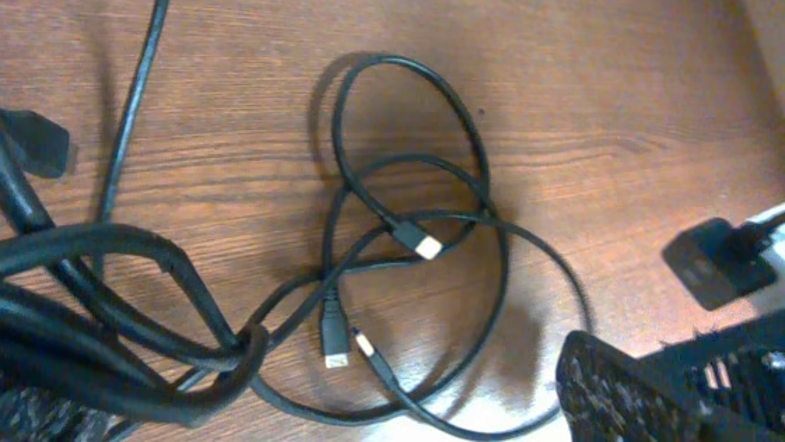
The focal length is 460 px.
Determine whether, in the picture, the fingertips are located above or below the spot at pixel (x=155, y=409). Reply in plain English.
In the picture, the fingertips are above the spot at pixel (x=155, y=409).

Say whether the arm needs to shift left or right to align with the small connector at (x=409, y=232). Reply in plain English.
Aligning the TCP with the small connector at (x=409, y=232) requires a shift to the right.

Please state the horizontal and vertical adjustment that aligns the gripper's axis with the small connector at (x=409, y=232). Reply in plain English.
The alignment correction needed for the small connector at (x=409, y=232) in the tool frame is 0.036 meters to the right and 0.068 meters down.

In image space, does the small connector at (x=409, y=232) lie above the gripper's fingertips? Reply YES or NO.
YES.

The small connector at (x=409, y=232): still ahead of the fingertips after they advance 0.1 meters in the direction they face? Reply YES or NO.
YES

